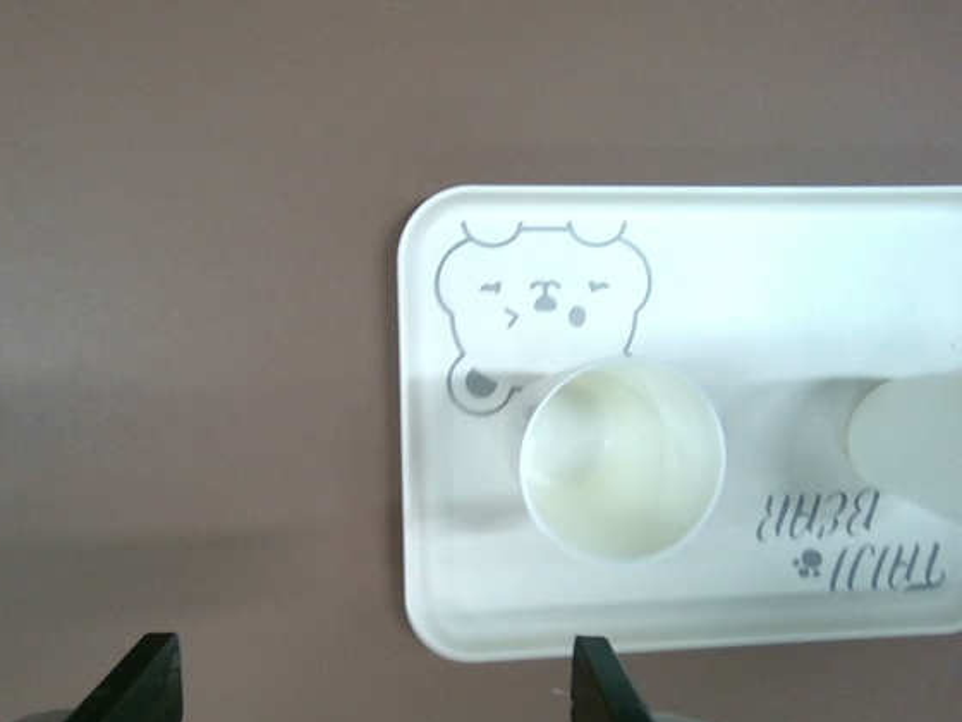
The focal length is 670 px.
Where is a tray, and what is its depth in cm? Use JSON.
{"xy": [792, 299], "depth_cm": 32.2}
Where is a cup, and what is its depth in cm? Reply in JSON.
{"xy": [624, 442], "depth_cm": 32.0}
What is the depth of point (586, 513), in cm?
30.5
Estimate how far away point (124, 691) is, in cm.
12.4
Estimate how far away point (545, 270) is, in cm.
31.0
